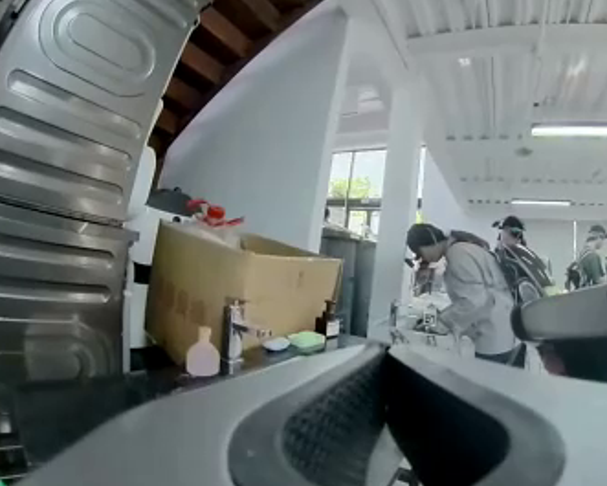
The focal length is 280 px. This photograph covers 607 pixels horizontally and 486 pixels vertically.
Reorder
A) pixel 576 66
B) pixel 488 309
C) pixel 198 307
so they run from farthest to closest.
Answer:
pixel 576 66, pixel 488 309, pixel 198 307

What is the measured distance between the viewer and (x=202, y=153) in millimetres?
2095

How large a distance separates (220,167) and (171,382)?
5.201 feet

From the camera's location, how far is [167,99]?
182.9 cm

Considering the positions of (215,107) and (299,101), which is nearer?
(299,101)

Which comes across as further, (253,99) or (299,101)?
(253,99)

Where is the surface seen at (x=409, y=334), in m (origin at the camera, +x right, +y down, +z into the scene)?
(0.526, 0.488, 1.330)

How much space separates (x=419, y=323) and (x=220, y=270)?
104.7 centimetres

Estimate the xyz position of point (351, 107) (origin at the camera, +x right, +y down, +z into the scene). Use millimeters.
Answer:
(512, -1634, 3067)

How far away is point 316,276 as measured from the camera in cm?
105.0

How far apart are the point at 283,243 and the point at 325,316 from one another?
0.442 meters

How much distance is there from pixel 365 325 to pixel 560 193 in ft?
11.788

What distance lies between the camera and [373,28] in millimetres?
1458

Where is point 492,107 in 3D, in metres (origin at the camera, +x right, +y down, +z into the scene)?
(1.923, -1.449, 2.237)

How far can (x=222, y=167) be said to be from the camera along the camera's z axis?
1.893 metres

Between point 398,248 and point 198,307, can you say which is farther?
point 398,248

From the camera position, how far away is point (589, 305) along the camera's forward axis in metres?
0.111

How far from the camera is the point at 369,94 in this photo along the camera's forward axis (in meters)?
2.729

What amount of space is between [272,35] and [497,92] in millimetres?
2131

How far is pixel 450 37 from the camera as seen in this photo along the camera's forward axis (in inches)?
59.28

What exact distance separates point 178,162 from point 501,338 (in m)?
2.606

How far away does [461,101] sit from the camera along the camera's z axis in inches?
91.98

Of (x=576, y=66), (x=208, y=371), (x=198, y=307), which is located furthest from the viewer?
(x=576, y=66)
